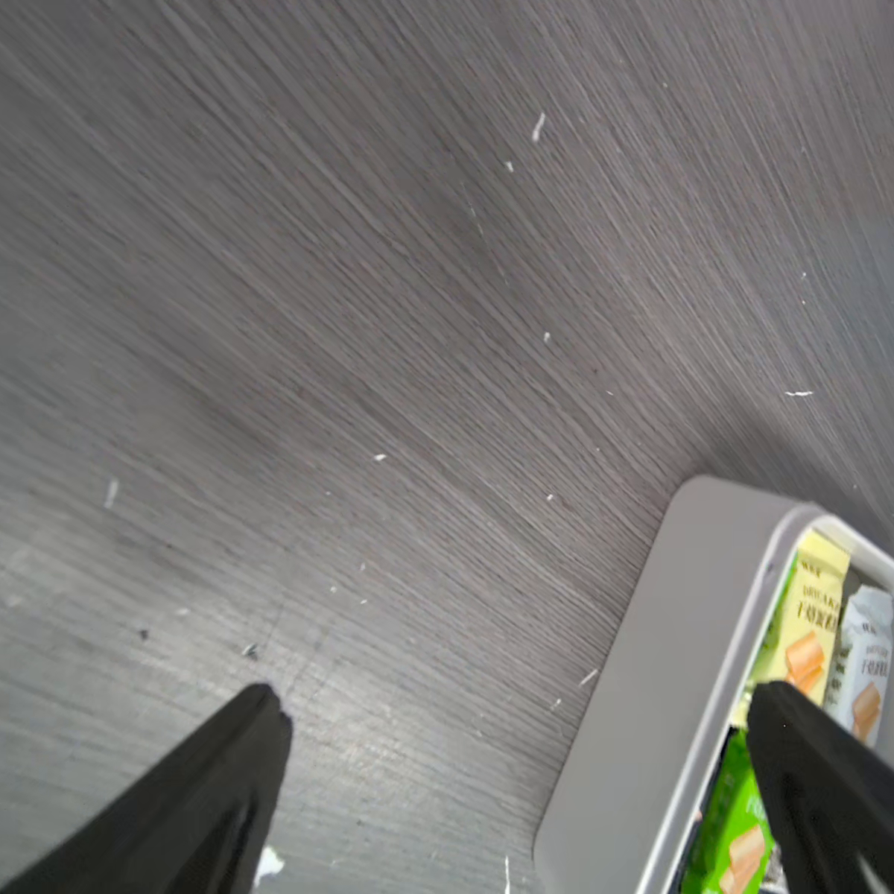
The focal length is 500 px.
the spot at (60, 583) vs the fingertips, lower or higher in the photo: higher
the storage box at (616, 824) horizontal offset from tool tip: 42 millimeters right
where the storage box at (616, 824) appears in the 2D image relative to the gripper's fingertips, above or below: below
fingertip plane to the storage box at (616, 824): 40 millimeters
